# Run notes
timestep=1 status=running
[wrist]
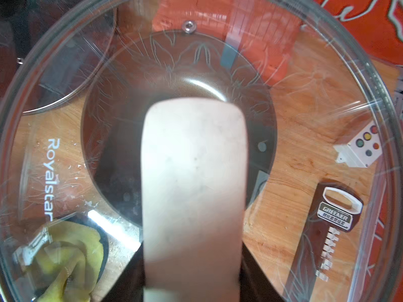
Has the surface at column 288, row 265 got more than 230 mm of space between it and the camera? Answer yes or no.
yes
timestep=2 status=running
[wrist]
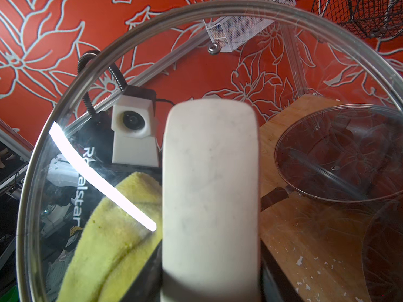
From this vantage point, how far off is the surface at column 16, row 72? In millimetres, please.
560
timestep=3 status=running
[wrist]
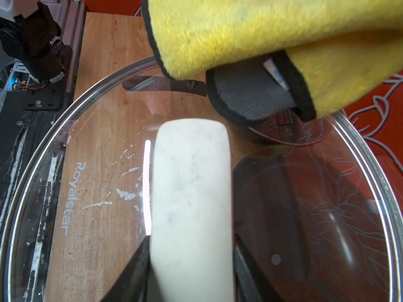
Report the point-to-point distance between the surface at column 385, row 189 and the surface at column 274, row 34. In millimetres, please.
164
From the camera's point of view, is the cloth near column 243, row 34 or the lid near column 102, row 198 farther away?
lid
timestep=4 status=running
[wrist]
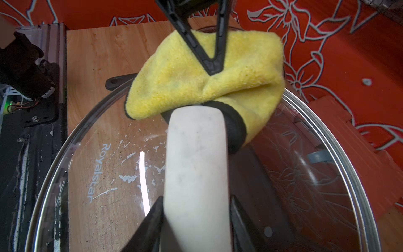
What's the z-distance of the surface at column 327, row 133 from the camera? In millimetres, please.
176
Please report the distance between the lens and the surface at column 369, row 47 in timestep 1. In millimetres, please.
413
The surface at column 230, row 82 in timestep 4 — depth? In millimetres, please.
125
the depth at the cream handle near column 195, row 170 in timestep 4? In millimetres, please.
83
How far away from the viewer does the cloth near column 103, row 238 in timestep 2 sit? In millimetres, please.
123
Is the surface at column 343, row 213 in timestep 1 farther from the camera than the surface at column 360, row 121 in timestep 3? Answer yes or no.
no
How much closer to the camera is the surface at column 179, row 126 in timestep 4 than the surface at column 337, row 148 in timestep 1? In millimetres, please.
285
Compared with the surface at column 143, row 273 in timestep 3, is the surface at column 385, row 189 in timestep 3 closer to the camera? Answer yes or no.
no
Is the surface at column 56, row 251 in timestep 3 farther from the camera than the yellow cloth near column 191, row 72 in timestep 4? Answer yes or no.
yes
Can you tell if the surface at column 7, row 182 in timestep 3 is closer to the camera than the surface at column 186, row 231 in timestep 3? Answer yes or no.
no
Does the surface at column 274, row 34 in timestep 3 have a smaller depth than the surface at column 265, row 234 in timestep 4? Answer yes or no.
yes
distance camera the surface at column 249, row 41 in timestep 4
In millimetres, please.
133
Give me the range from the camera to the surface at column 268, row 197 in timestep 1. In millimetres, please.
363
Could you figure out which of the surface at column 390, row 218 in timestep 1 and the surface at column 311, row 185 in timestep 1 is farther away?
surface at column 311, row 185 in timestep 1
